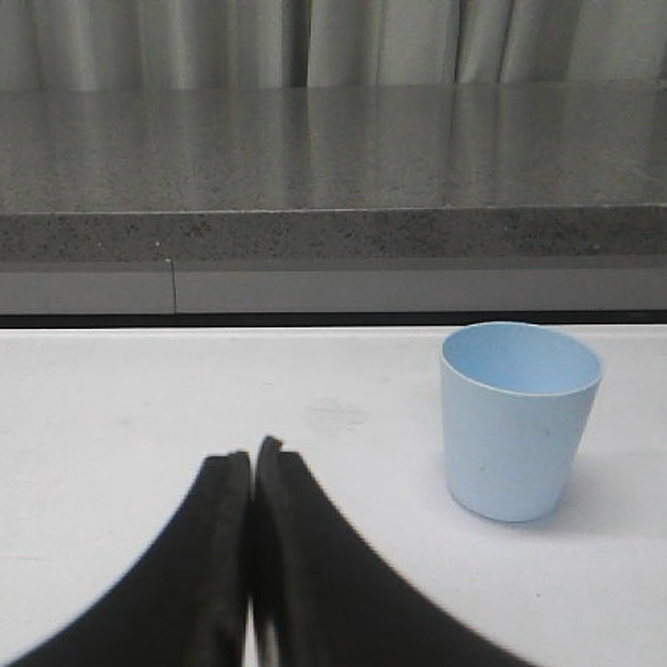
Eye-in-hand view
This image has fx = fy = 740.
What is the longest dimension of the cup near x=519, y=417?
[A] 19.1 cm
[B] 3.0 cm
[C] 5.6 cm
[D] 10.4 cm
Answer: [D]
